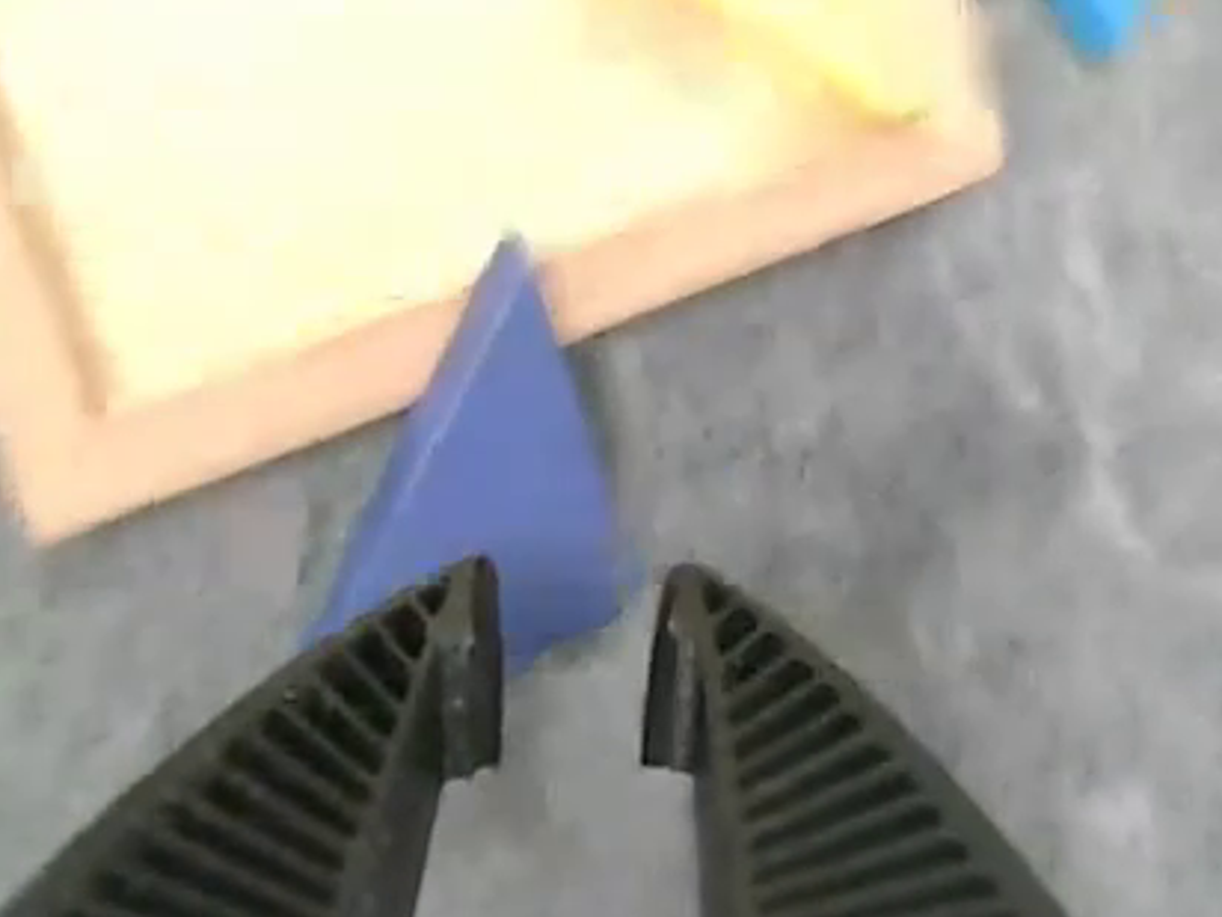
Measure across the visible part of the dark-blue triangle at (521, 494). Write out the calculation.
Physical size ≈ 2.8 cm
Opposite edges: (398, 437), (618, 540)
Size in pixels = √((618 − 398)² + (540 − 437)²) = 243 px
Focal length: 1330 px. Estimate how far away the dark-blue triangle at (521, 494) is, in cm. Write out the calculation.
Distance = focal length × physical size ÷ size in pixels = 1330 × 2.8 ÷ 243 = 15.3 cm
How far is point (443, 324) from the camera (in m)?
0.149
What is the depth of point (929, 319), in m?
0.179
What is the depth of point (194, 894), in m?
0.085
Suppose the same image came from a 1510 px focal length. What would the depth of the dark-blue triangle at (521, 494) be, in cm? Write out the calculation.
Distance = focal length × physical size ÷ size in pixels = 1510 × 2.8 ÷ 243 = 17.4 cm
